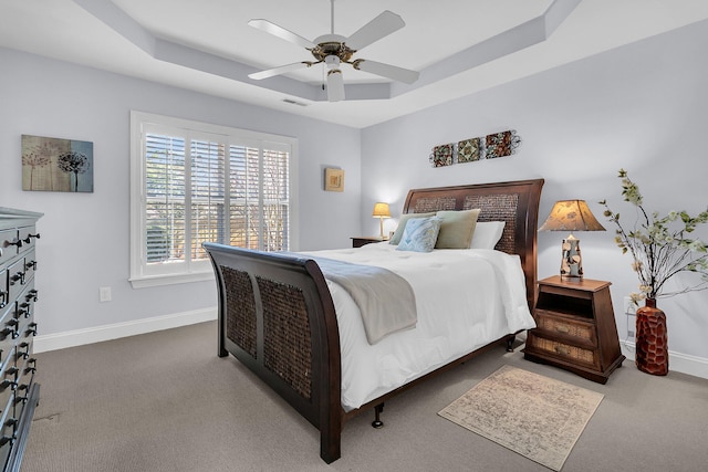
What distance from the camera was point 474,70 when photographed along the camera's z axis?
10.6 feet

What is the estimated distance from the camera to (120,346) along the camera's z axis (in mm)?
3094

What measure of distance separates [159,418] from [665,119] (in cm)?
399

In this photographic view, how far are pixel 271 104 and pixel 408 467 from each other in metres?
3.92

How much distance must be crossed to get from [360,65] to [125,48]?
1.96 meters

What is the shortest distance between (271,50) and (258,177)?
4.87 ft

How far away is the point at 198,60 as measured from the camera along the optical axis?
323 centimetres

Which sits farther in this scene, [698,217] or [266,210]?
[266,210]

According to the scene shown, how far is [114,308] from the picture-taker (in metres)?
3.31

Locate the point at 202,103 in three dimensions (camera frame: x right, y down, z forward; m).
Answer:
(-1.67, -1.47, 3.81)

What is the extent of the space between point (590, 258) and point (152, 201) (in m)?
4.17

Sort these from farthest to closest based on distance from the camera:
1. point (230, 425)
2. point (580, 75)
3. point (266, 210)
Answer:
point (266, 210), point (580, 75), point (230, 425)

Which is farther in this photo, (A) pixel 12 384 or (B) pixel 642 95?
(B) pixel 642 95

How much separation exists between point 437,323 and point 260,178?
9.86ft

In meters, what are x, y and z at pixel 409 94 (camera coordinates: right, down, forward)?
(0.63, -1.59, 3.87)

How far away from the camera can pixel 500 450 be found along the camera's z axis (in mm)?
1680

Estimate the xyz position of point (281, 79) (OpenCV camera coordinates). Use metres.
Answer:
(-0.80, -1.73, 3.79)

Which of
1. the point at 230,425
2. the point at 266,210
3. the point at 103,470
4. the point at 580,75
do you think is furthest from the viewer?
the point at 266,210

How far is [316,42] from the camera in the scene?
86.3 inches

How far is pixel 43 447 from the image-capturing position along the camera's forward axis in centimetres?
171

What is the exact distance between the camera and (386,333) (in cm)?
172

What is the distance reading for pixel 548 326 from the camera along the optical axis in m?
2.66

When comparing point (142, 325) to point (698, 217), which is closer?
point (698, 217)
